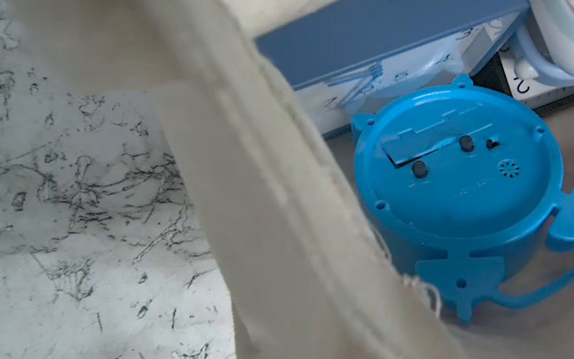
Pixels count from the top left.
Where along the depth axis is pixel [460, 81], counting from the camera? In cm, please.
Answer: 21.0 centimeters, roughly.
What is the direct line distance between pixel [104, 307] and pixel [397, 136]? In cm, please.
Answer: The distance is about 17.5 centimeters.
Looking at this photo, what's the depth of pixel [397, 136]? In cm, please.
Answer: Looks like 21.8 centimeters.
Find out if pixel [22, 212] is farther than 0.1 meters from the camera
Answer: Yes.
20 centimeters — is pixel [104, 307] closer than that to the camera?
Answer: No.
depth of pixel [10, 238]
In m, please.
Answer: 0.271 meters, roughly.
